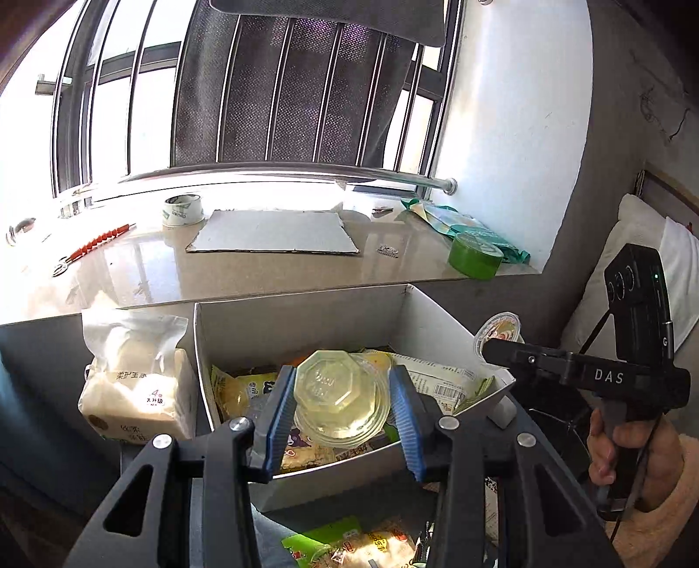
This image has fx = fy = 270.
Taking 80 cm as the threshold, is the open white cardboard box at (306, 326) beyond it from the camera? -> no
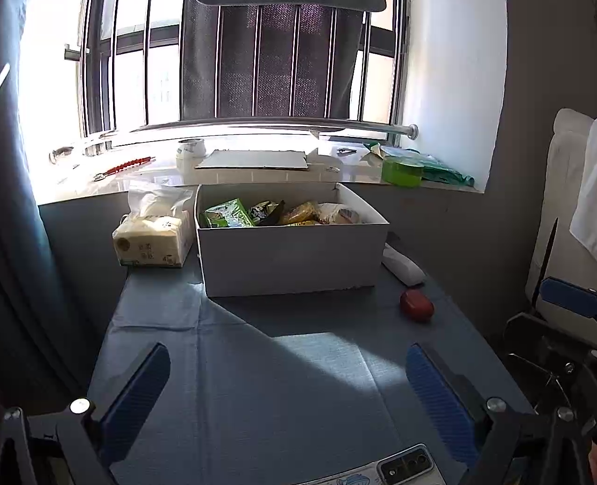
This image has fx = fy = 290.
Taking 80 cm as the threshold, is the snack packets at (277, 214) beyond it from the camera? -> no
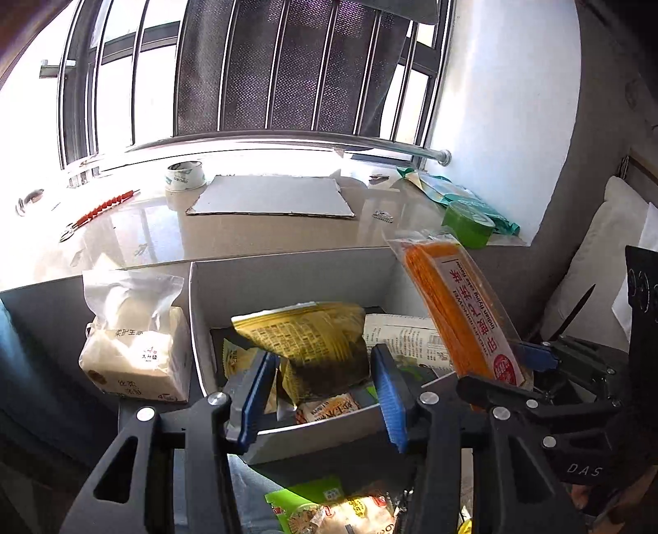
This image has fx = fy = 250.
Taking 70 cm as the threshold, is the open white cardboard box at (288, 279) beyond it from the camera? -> no
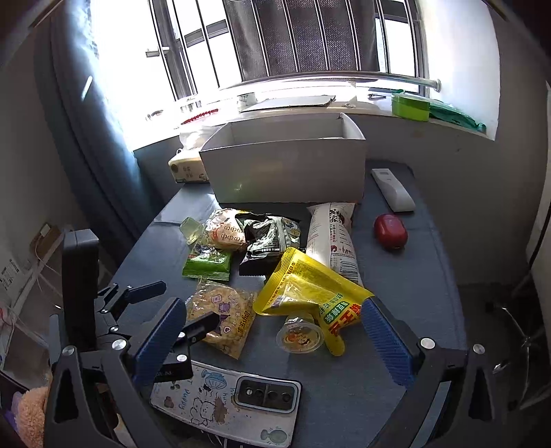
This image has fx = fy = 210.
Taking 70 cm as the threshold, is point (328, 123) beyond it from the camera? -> no
